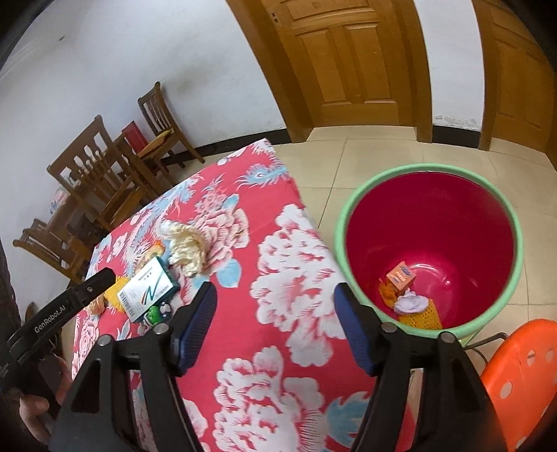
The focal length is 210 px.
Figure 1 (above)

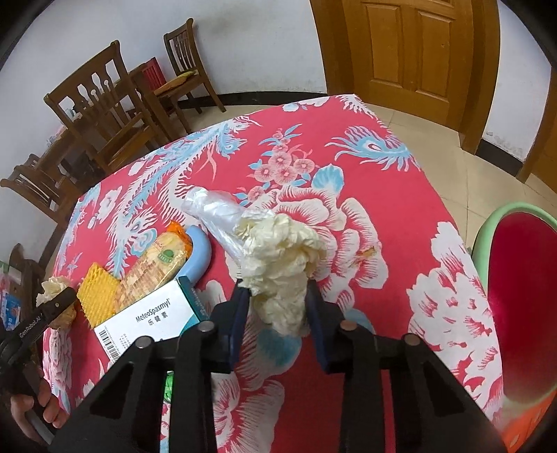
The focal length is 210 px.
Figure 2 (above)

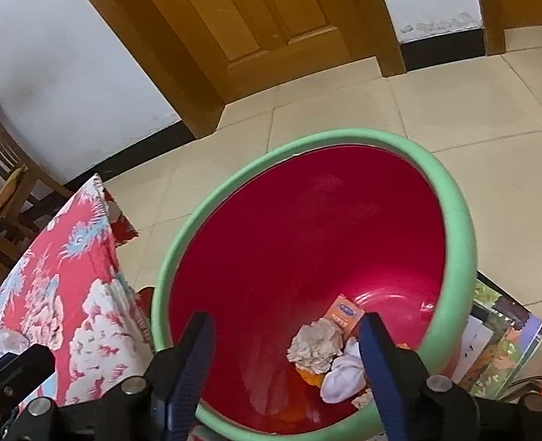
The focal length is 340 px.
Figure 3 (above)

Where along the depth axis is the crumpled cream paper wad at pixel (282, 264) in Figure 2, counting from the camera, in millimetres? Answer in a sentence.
The crumpled cream paper wad at pixel (282, 264) in Figure 2 has a depth from the camera of 103 millimeters.

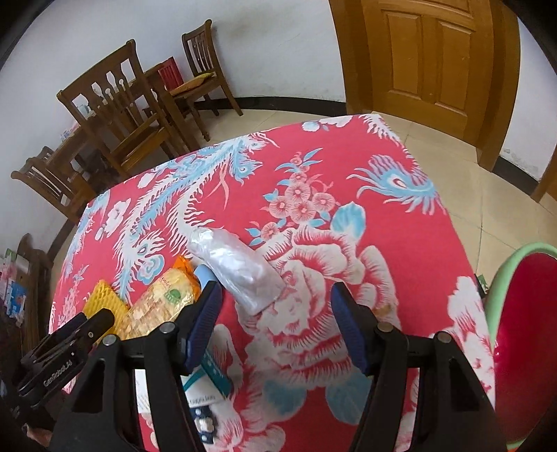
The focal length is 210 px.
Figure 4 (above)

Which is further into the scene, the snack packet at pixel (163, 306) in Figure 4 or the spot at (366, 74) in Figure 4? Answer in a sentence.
Of the snack packet at pixel (163, 306) in Figure 4 and the spot at (366, 74) in Figure 4, the one with the larger depth is the spot at (366, 74) in Figure 4.

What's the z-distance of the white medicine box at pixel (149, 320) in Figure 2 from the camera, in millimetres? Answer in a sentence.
The white medicine box at pixel (149, 320) in Figure 2 appears at a camera distance of 104 millimeters.

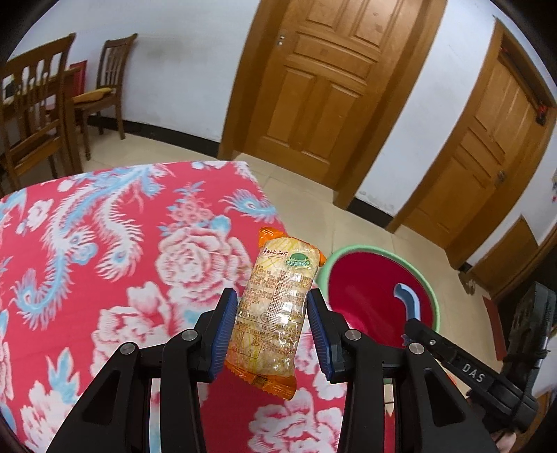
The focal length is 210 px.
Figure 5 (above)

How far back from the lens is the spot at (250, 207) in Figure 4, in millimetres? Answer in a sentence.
Looking through the camera, the spot at (250, 207) in Figure 4 is about 196 millimeters away.

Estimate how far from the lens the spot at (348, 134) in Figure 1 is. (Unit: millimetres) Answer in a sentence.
The distance between the lens and the spot at (348, 134) in Figure 1 is 1316 millimeters.

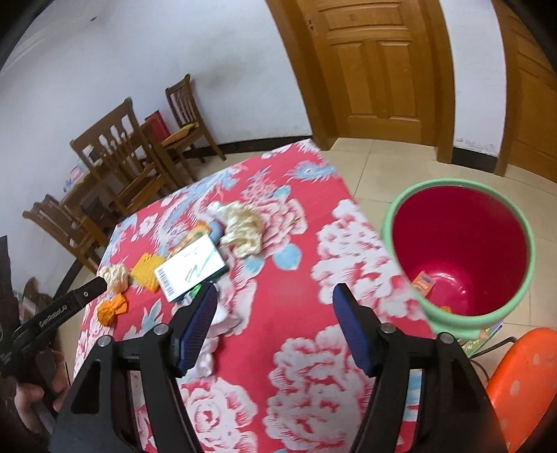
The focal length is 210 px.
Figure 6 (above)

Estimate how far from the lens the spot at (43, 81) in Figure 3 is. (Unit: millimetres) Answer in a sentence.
Seen from the camera, the spot at (43, 81) in Figure 3 lies at a depth of 1302 millimeters.

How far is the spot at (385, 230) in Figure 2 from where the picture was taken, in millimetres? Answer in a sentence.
The spot at (385, 230) in Figure 2 sits 138 millimeters from the camera.

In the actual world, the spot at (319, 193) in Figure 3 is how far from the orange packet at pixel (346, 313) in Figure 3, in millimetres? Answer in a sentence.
The orange packet at pixel (346, 313) in Figure 3 lies at a distance from the spot at (319, 193) in Figure 3 of about 165 millimeters.

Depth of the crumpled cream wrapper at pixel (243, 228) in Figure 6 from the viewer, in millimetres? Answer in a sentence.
The distance between the lens and the crumpled cream wrapper at pixel (243, 228) in Figure 6 is 249 millimeters.

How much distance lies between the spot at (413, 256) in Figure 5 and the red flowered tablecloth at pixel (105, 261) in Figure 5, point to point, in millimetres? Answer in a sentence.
The direct distance between the spot at (413, 256) in Figure 5 and the red flowered tablecloth at pixel (105, 261) in Figure 5 works out to 1715 millimeters.

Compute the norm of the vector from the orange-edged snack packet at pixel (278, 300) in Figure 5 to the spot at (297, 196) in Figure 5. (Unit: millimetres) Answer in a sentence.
The distance of the orange-edged snack packet at pixel (278, 300) in Figure 5 from the spot at (297, 196) in Figure 5 is about 1319 millimeters.

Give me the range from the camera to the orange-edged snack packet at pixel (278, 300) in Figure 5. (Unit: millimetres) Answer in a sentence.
The estimated depth of the orange-edged snack packet at pixel (278, 300) in Figure 5 from the camera is 119 millimeters.

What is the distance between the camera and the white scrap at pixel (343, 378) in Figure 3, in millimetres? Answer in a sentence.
In camera coordinates, the white scrap at pixel (343, 378) in Figure 3 has a depth of 334 millimeters.

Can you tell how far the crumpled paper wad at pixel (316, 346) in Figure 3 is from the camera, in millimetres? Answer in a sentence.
Measured from the camera, the crumpled paper wad at pixel (316, 346) in Figure 3 is 363 millimeters away.

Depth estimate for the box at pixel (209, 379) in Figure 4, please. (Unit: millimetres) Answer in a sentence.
As far as I can tell, the box at pixel (209, 379) in Figure 4 is 95 millimeters from the camera.

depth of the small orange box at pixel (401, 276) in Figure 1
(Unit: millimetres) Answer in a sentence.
Measured from the camera, the small orange box at pixel (401, 276) in Figure 1 is 365 millimeters away.

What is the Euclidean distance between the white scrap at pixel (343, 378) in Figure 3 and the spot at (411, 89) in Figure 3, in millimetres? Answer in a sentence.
The white scrap at pixel (343, 378) in Figure 3 and the spot at (411, 89) in Figure 3 sit about 1080 millimeters from each other.

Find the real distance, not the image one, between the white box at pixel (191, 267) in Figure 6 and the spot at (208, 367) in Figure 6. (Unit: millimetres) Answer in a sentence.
The segment joining the white box at pixel (191, 267) in Figure 6 and the spot at (208, 367) in Figure 6 has a length of 124 millimeters.

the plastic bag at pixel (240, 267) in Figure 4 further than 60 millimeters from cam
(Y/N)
Y.

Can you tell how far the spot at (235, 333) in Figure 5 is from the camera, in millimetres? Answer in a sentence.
The picture puts the spot at (235, 333) in Figure 5 at a depth of 112 millimeters.

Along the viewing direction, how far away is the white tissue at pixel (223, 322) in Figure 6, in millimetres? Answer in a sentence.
From the lens, the white tissue at pixel (223, 322) in Figure 6 is about 185 millimeters away.

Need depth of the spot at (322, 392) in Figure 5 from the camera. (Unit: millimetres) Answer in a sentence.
The picture puts the spot at (322, 392) in Figure 5 at a depth of 173 millimeters.

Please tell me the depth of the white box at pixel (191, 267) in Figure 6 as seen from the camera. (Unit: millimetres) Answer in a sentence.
The depth of the white box at pixel (191, 267) in Figure 6 is 247 millimeters.

